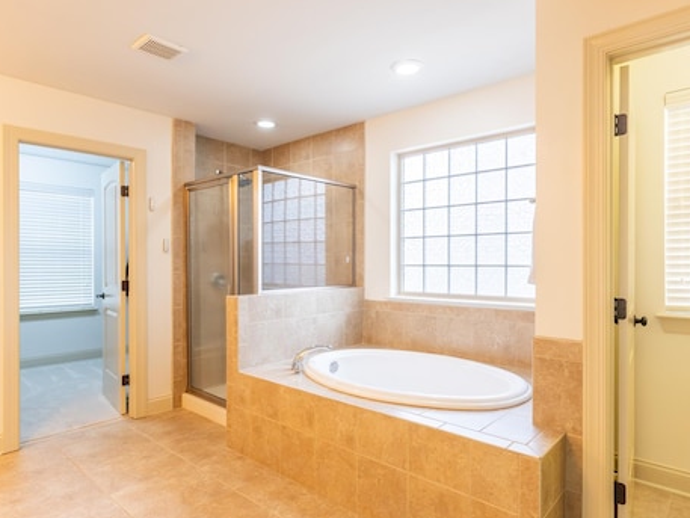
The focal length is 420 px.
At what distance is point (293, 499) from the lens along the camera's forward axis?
6.83 ft

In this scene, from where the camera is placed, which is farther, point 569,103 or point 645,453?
point 645,453

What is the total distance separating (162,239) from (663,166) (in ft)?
11.1

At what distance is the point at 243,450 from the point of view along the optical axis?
257cm

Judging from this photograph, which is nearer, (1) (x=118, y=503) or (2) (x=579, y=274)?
(2) (x=579, y=274)

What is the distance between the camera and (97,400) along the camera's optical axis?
12.1ft

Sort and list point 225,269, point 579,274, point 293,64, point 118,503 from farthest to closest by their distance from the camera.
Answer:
point 225,269 → point 293,64 → point 118,503 → point 579,274

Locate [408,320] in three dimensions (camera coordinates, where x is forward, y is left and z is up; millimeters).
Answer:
(3110, -482, -463)

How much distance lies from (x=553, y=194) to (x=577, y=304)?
1.45 ft

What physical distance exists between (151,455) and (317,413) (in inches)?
47.4

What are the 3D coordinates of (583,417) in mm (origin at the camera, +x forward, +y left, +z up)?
(1533, -913, -605)

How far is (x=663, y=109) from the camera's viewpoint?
209 centimetres

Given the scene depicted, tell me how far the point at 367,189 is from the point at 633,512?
8.59ft

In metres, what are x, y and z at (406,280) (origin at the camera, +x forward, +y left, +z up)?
(3.30, -0.50, -0.17)

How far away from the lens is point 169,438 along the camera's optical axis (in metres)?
2.86

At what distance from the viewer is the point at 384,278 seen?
3308mm

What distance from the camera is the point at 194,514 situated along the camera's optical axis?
1976 mm

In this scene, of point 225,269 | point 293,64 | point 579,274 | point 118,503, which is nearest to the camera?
point 579,274

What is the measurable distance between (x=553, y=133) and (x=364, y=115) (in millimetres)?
1931

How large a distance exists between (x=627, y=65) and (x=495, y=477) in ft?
5.44

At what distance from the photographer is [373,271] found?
337 centimetres

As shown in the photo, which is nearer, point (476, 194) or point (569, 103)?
point (569, 103)

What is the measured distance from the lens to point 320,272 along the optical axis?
329 cm
